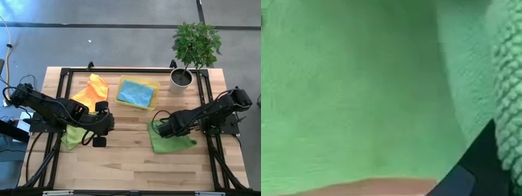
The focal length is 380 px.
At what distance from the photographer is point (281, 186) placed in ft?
0.715

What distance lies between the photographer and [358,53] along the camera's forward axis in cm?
19.5

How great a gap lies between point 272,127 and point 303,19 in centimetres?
5.6

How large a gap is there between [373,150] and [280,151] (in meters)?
0.045

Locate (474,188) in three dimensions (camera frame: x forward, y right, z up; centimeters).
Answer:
(6.5, 1.4, -1.5)

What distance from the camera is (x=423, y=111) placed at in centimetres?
20.5

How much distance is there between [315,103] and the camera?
20.1 centimetres

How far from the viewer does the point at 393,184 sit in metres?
0.231

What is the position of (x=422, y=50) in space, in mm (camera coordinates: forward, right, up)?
(195, 16, 24)

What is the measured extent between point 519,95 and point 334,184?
170 millimetres

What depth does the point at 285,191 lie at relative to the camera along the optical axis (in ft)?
0.721

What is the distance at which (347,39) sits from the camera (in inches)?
7.55

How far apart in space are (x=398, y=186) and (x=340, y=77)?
76mm

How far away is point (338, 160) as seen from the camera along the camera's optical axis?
0.705 ft

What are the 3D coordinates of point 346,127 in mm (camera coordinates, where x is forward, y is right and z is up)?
(208, -21, -15)

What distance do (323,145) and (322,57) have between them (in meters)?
0.047

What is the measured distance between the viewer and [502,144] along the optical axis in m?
0.079

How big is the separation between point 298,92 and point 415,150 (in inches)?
2.62
